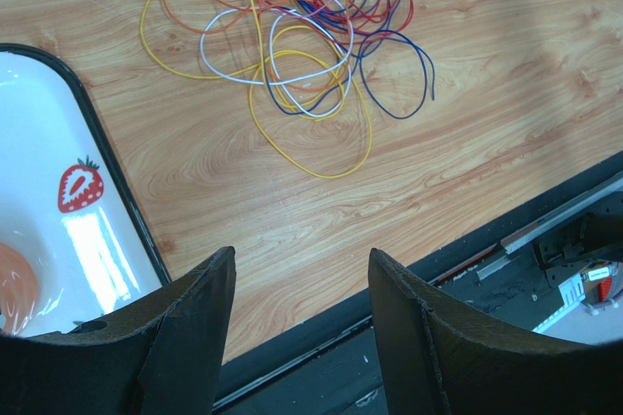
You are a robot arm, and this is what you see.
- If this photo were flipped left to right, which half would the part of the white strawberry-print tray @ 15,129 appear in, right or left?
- right
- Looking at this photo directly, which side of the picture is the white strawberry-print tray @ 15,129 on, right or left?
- left
